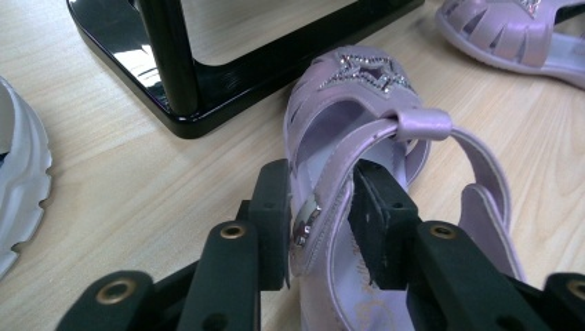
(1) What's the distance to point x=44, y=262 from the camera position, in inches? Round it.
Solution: Approximately 5in.
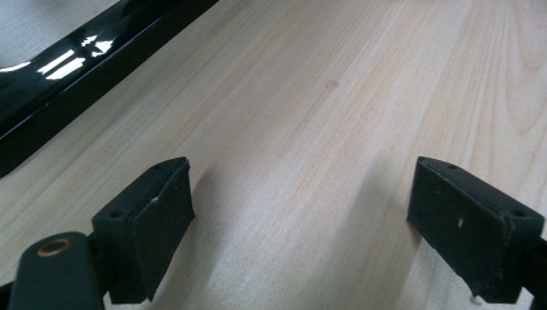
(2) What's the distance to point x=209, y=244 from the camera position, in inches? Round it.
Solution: Approximately 4in.
